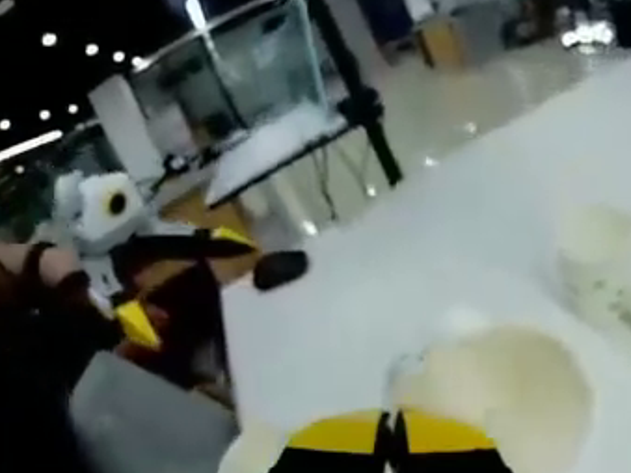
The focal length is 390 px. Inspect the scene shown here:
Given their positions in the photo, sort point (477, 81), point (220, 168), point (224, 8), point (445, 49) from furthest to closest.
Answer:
point (224, 8) → point (445, 49) → point (477, 81) → point (220, 168)

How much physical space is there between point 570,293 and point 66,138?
6.581 meters

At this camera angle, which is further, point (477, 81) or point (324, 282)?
point (477, 81)

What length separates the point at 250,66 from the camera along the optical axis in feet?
17.926

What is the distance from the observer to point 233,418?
0.414 meters

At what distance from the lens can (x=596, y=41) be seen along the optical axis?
3.335m

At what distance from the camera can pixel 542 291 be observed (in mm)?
342

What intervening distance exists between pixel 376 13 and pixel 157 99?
3.451m

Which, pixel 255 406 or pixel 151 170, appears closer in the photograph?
pixel 255 406

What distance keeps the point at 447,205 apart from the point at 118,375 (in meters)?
0.488

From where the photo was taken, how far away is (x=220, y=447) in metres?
0.370

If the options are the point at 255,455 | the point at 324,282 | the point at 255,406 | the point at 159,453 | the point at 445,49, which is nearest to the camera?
the point at 255,455

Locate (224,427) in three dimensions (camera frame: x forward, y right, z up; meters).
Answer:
(0.396, -0.108, -0.208)

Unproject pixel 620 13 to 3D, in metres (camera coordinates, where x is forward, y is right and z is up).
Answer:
(2.682, 3.018, 2.364)

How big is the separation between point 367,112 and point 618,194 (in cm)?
50.0

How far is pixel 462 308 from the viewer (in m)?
0.383

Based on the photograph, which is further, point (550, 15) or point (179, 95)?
point (179, 95)

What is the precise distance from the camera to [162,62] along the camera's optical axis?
5.169m

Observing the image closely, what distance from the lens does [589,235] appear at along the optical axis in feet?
0.873

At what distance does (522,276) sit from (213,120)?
5814 mm

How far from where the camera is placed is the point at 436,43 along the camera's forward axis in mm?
4611

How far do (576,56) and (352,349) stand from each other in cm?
439.2

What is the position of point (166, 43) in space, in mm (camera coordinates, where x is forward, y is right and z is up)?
(5070, -2306, 2782)
